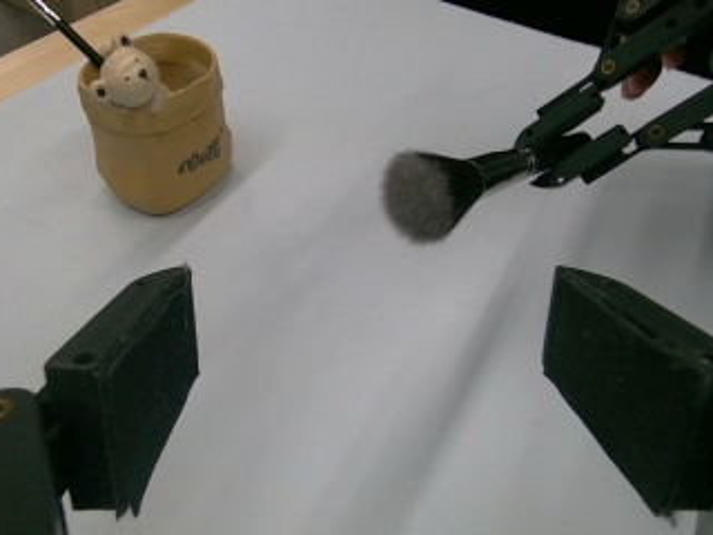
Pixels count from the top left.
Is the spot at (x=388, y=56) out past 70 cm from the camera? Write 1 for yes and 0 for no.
0
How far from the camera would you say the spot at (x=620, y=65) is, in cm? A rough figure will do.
20 cm
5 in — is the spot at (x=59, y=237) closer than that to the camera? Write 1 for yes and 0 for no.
0
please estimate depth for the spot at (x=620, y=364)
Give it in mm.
79 mm
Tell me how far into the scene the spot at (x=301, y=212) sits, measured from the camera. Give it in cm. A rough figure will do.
31 cm
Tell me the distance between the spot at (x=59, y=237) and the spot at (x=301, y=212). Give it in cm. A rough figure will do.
15 cm
